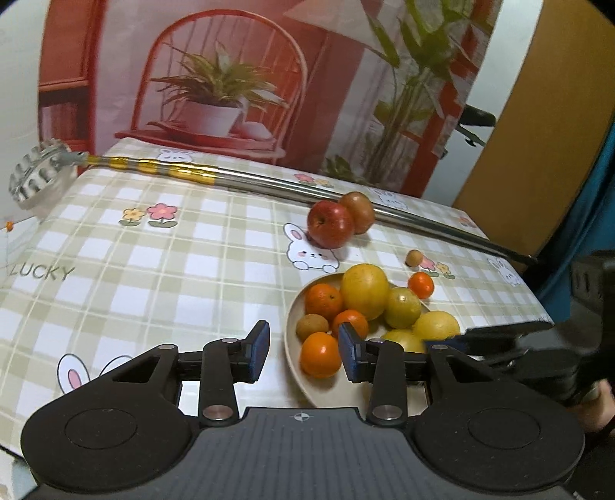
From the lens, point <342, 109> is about 0.692 metres away.
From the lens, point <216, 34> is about 0.488 metres away.
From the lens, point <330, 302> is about 0.272 metres away.
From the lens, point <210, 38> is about 0.490 metres away.
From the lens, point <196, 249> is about 0.319 metres away.
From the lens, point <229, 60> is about 0.543 metres away.
